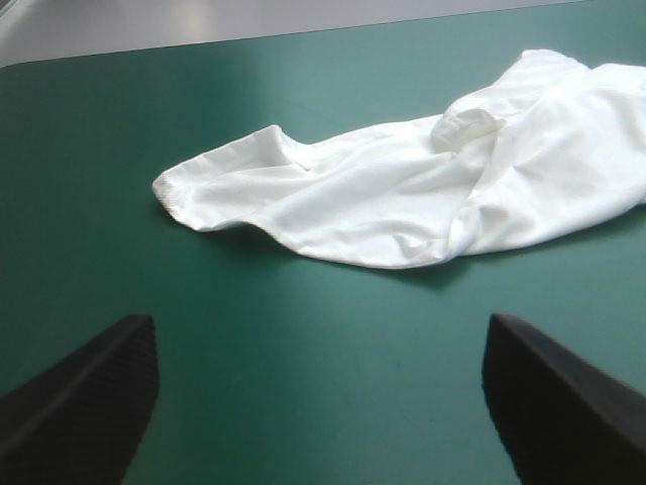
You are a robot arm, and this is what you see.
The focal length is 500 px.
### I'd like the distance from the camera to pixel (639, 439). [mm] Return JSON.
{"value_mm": 69}

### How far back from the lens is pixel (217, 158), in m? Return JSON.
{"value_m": 0.409}

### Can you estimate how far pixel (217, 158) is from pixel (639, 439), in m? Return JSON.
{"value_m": 0.371}

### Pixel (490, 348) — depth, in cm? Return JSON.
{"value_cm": 11.5}

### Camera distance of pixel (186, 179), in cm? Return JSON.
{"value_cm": 39.7}

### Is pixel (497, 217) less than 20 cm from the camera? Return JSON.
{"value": false}

